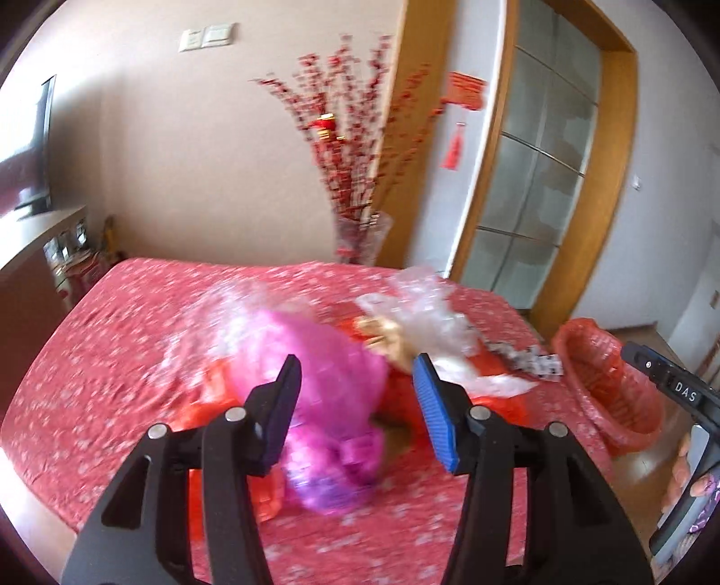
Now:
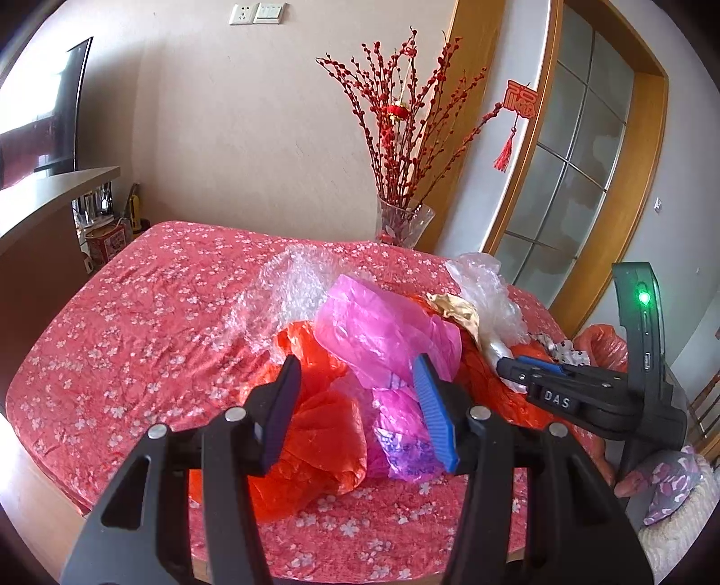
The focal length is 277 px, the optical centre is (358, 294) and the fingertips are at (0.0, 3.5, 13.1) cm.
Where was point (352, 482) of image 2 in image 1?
[271, 511]
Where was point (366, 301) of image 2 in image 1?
[279, 336]
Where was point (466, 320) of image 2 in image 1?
[392, 344]
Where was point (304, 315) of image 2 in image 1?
[231, 350]
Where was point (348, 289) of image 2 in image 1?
[265, 324]
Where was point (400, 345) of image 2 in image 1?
[307, 380]
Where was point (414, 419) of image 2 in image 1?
[321, 453]
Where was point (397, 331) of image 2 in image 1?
[304, 366]
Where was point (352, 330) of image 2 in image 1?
[263, 366]
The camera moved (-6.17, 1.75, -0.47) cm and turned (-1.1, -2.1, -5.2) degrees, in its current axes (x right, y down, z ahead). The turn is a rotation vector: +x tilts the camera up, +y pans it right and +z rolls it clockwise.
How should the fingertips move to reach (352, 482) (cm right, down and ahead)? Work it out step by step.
Same point in image 1: (271, 511)
Lens distortion: too large to triangulate
Depth by eye ≈ 14.3 cm
Right of the camera ≈ -0.3 cm
Down from the camera ≈ 11.7 cm
From the fingertips = (right, down, depth) − fingertips = (-0.3, 11.7, 14.3) − (0.0, 3.5, 13.1) = (-0.3, 8.2, 1.2) cm
Between the fingers? no
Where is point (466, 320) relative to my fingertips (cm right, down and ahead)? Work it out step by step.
Same point in image 1: (392, 344)
Lens distortion: too large to triangulate
Depth by eye ≈ 22.5 cm
Right of the camera ≈ 9.4 cm
Down from the camera ≈ 2.2 cm
From the fingertips = (right, down, depth) − fingertips = (9.4, 2.2, 22.5) − (0.0, 3.5, 13.1) = (9.4, -1.3, 9.4) cm
Between the fingers? no
